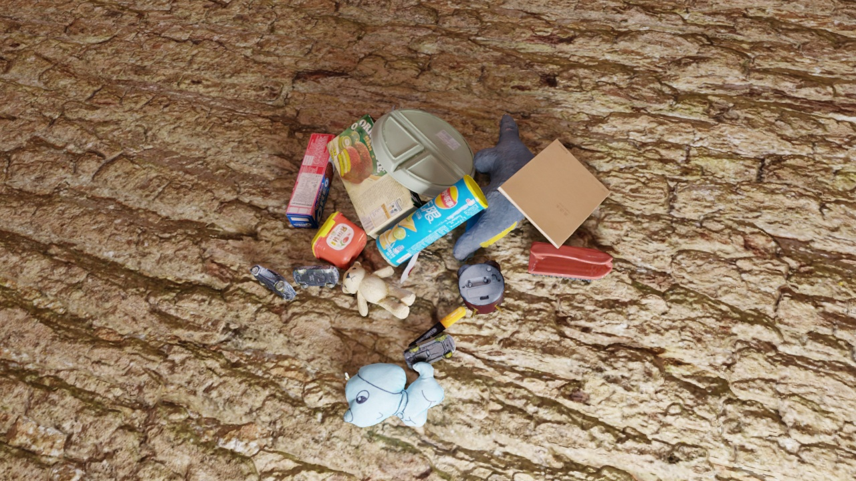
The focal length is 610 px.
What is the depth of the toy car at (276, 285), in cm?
117.3
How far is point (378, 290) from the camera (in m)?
1.088
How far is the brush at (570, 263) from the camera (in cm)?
109.3
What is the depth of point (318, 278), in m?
1.154
